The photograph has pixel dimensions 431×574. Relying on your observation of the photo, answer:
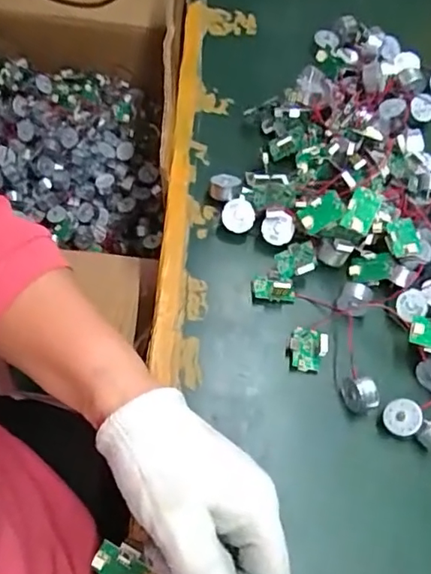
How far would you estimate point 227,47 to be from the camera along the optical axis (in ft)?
1.82

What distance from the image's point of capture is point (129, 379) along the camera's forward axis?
26.7cm

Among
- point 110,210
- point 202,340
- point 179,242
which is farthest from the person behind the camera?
point 110,210

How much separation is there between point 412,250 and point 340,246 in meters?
0.05

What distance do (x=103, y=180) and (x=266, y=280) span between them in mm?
350

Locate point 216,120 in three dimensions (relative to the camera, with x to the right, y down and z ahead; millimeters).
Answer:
(0, -141, 478)

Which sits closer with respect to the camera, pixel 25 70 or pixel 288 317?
pixel 288 317

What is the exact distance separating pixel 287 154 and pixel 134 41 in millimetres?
368

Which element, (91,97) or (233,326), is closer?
(233,326)

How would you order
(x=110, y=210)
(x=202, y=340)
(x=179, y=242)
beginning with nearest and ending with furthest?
(x=202, y=340) < (x=179, y=242) < (x=110, y=210)

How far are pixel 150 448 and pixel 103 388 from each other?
41 mm

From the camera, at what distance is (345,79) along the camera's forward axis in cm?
48.4

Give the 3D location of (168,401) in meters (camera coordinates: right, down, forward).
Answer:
(-0.023, 0.056, 0.259)

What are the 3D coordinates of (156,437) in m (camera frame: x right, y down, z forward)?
(-0.027, 0.070, 0.245)

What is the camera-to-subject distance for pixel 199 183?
1.448 feet

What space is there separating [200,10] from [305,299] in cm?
33.1

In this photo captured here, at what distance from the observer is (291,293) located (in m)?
0.39

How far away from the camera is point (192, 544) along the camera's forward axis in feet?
0.72

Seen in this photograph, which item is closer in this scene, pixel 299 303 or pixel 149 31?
pixel 299 303

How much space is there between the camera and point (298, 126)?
17.80 inches

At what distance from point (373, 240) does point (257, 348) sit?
4.72 inches

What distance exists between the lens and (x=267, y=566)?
9.05 inches

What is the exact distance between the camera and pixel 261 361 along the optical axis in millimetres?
368
